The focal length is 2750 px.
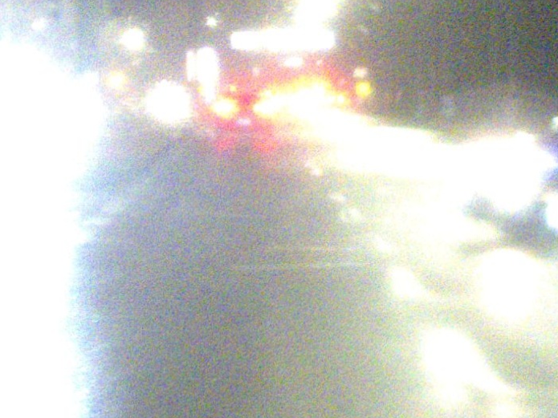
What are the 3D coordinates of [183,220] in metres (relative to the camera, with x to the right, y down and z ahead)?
(-1.47, 0.17, 42.34)

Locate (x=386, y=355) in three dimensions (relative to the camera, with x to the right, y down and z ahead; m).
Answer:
(0.63, 0.85, 16.19)

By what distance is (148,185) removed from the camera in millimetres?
42323

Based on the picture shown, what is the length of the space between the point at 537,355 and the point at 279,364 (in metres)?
1.59

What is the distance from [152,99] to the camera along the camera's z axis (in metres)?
42.3

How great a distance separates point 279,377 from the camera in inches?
585

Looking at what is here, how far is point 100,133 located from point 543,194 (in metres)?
15.8

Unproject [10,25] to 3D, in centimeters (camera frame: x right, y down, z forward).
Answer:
(-410, -279, 4206)

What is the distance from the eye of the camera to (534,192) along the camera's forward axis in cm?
2752

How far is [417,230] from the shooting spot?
29704 millimetres

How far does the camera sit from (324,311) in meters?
19.2

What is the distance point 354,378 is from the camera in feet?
49.7

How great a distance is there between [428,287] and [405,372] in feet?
19.8

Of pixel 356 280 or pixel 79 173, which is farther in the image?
pixel 79 173

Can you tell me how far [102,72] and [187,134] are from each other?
1603 mm

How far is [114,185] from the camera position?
42286mm

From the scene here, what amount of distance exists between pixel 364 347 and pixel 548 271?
18.7 ft

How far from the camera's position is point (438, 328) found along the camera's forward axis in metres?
18.5

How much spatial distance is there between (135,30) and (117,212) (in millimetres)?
2794
